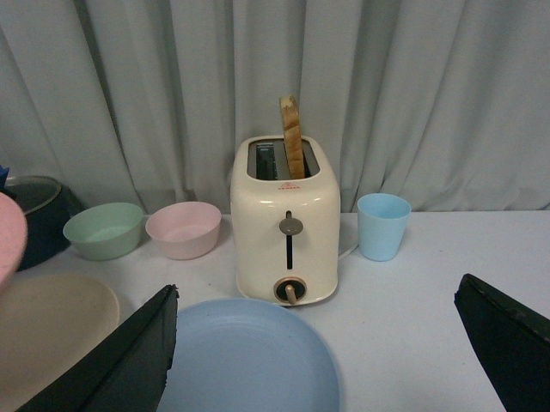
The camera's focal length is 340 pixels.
From the middle of the image, which direction, right or left, should a sideways sweep go so that it reaches the border having never met the cream-beige plate at (56, 317)?
=> right
Would you need to subtract from the cream-beige plate at (56, 317)'s x-coordinate to reach the centre's x?
=> no
